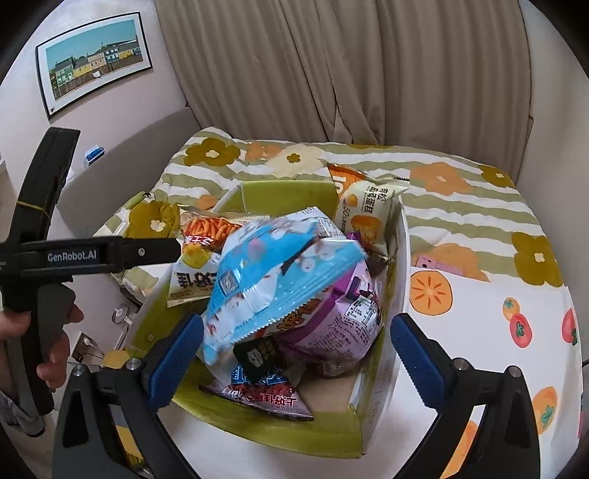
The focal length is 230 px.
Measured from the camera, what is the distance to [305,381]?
0.235 metres

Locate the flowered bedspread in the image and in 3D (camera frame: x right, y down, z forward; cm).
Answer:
(460,206), at (59.5, -16.3, 64.7)

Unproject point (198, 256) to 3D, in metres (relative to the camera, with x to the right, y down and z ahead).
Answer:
(-0.095, 0.004, 0.211)

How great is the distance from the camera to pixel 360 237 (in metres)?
0.250

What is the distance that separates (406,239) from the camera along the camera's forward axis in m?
0.205

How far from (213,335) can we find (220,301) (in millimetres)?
26

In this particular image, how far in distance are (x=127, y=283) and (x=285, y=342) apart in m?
0.810

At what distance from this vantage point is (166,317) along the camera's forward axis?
23.7cm

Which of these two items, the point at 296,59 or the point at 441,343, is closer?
the point at 441,343

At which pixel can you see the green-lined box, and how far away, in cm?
(287,192), 35.2 cm

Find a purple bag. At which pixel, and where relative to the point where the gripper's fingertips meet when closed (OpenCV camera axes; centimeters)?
(342, 317), offset (3.6, 1.4, 4.1)

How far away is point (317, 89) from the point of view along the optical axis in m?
0.980

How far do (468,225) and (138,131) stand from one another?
5.229ft

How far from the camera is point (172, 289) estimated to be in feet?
0.726

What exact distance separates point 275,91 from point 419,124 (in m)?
0.842

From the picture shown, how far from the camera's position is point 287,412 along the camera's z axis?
16.7 cm

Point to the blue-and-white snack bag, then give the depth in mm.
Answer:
[274, 273], 143 mm

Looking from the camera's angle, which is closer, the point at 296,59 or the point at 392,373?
the point at 392,373

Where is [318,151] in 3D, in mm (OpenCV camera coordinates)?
(109, -483, 1009)

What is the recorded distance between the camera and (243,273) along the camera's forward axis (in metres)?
0.152

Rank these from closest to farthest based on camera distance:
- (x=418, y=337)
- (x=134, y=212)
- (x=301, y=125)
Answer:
(x=418, y=337) → (x=134, y=212) → (x=301, y=125)
